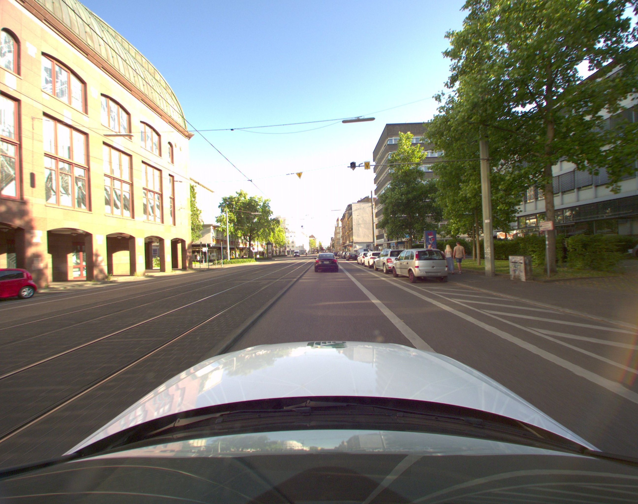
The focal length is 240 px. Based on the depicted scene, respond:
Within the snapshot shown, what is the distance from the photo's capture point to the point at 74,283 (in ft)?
56.7

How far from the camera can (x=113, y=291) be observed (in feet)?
44.2

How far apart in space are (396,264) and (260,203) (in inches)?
2117

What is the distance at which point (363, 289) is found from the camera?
978 centimetres

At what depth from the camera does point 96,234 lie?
17133 millimetres

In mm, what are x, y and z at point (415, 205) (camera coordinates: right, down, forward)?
(9685, -4667, 25063)

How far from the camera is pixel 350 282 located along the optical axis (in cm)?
1165

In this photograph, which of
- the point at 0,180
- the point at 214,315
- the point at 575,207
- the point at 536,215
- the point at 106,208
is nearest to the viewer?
the point at 214,315

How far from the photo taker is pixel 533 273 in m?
10.8

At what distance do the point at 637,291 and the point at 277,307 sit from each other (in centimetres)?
1055

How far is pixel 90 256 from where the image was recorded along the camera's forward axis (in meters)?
16.8

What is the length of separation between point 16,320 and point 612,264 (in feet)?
79.9

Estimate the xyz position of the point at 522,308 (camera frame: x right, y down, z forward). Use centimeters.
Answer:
(505, 146, 607)

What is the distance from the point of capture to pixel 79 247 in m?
19.0

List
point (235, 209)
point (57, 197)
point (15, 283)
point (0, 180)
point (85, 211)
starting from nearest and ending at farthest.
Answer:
point (15, 283), point (0, 180), point (57, 197), point (85, 211), point (235, 209)

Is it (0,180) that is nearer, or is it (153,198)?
(0,180)

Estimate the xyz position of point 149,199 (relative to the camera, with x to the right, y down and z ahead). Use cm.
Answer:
(-1662, -480, 2273)

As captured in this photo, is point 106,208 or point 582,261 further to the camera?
point 106,208

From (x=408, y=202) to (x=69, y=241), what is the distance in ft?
98.1

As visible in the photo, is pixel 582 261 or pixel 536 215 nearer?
pixel 582 261

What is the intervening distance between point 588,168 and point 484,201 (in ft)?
11.6

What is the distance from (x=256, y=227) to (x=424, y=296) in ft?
182

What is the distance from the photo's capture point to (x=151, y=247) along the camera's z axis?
104ft
